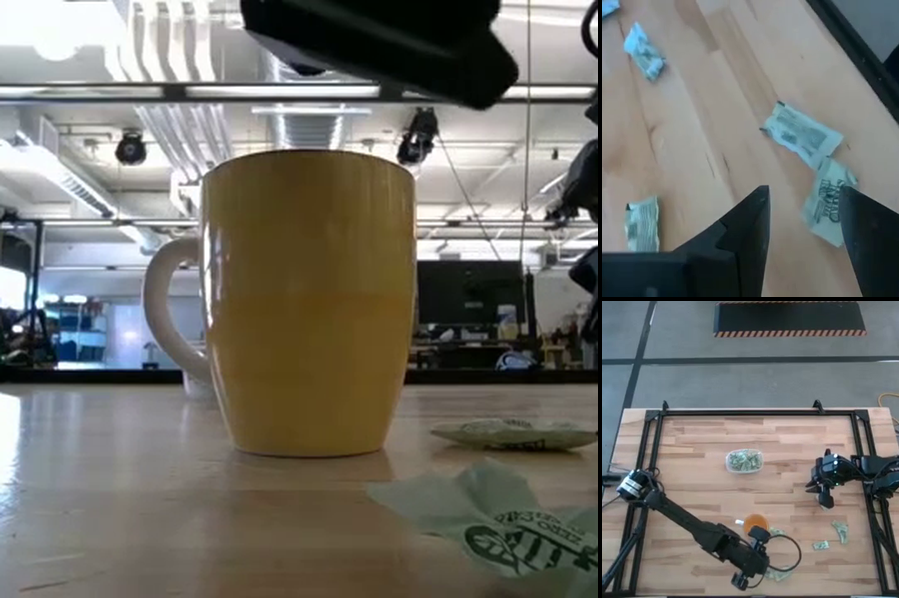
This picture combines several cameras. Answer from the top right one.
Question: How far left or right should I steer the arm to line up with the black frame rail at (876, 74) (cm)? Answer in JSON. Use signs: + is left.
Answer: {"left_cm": -7.0}

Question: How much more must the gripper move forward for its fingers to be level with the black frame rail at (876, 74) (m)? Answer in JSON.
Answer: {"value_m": 0.135}

